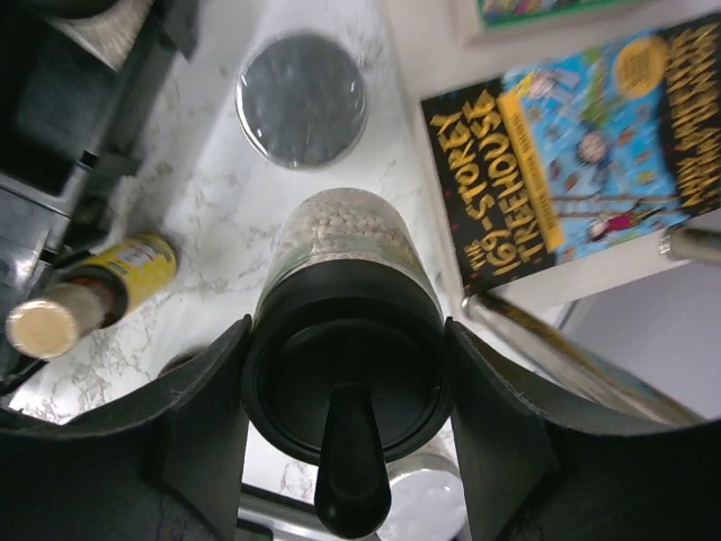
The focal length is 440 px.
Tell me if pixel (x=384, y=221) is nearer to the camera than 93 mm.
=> Nope
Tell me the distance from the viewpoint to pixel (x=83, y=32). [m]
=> 0.22
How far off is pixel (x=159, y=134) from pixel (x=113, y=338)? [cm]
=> 16
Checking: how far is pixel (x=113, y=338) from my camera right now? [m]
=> 0.35
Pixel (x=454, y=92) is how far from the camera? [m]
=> 0.25
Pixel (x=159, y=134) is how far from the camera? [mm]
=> 318
